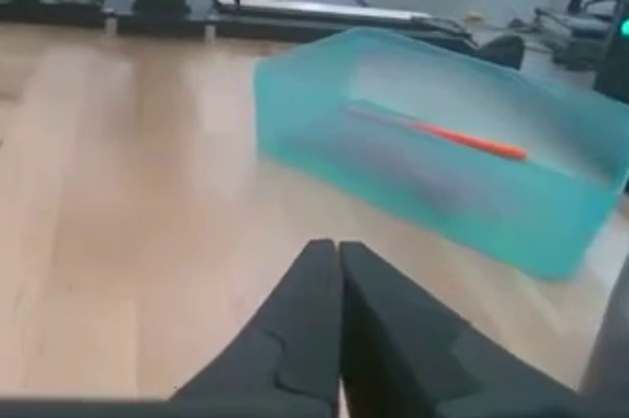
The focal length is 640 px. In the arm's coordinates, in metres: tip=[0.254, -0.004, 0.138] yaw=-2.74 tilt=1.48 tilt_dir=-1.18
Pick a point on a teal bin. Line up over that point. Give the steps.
Teal bin: at (543, 207)
Spot straight below the gripper: below the picture
Gap right in the picture ~ 0.161 m
Gap up in the picture ~ 0.237 m
Picture right, in the arm's axes = (cos(yaw), sin(yaw)) = (cos(-2.74), sin(-2.74)) = (-0.920, -0.391)
Picture up, in the arm's axes = (-sin(yaw), cos(yaw)) = (0.391, -0.920)
Move = gap right * picture right + gap up * picture up = 0.161 * (-0.920, -0.391) + 0.237 * (0.391, -0.920) = (-0.055, -0.281) m
New position = tip + move = (0.254, -0.004) + (-0.055, -0.281) = (0.199, -0.285) m
Distance to move = sqrt((-0.055)**2 + (-0.281)**2) = 0.286 m
Lined up before moving (within 0.02 m)? 0.286 >= 0.02, so no
